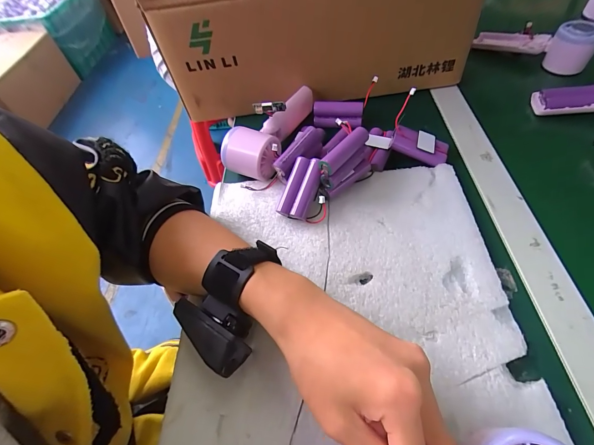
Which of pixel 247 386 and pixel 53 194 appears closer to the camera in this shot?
pixel 53 194

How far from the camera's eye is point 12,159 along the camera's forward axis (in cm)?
21.1

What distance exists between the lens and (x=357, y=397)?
0.560 ft

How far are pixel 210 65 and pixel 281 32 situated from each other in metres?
0.162

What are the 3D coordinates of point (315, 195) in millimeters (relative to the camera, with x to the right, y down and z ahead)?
(21, -30, 339)

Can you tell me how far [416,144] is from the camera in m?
0.359

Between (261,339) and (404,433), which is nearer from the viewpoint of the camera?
(404,433)

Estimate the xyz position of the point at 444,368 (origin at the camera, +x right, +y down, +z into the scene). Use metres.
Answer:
(0.112, 0.112, 0.240)

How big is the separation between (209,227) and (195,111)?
257 mm

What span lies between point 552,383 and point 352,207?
216mm

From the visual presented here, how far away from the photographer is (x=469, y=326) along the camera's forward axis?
0.834 feet

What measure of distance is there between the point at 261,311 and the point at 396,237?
6.42 inches

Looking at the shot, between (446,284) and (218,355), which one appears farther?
(446,284)

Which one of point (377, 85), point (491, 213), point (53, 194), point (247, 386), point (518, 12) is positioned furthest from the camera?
point (518, 12)

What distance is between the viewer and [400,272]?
290 millimetres

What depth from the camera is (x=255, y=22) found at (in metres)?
0.480

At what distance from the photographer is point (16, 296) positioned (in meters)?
0.157

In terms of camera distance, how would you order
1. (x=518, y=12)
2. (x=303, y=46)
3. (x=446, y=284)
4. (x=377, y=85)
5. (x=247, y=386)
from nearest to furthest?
(x=247, y=386), (x=446, y=284), (x=377, y=85), (x=303, y=46), (x=518, y=12)

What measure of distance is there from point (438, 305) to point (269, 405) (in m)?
0.159

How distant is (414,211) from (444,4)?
28.9 cm

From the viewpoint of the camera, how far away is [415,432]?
159 millimetres

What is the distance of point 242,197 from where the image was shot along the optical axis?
14.58 inches

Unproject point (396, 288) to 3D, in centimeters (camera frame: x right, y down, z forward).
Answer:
(9.0, 6.0, 28.2)
